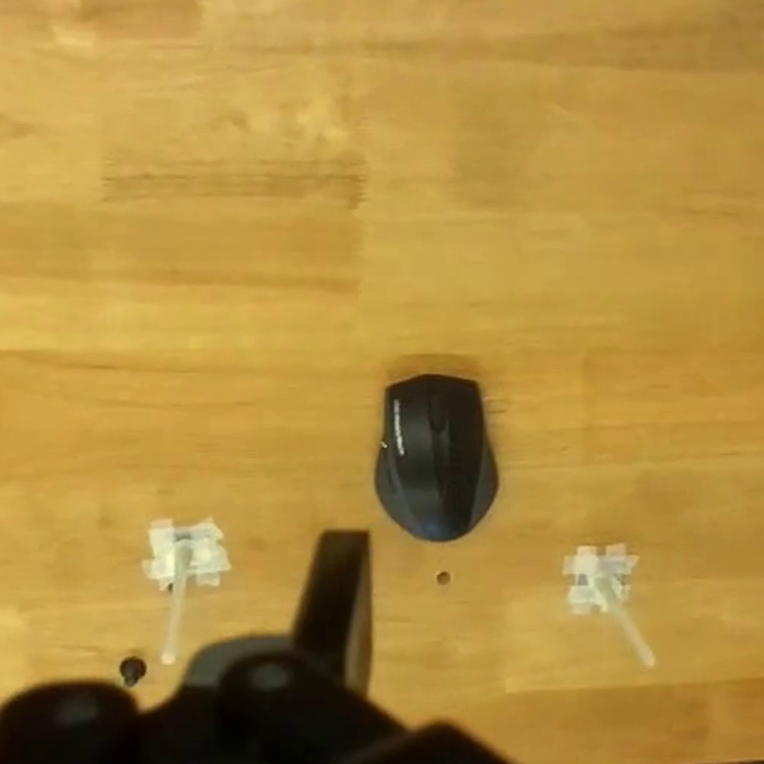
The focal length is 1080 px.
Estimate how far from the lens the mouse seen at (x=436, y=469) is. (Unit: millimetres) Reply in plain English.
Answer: Measured from the camera, the mouse seen at (x=436, y=469) is 601 mm away.
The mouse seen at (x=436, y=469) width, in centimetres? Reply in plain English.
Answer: A gripper closing on the mouse seen at (x=436, y=469) needs an opening of about 6.6 cm.
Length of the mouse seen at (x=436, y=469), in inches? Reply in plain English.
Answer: The overall length of the mouse seen at (x=436, y=469) works out to 3.7 in.
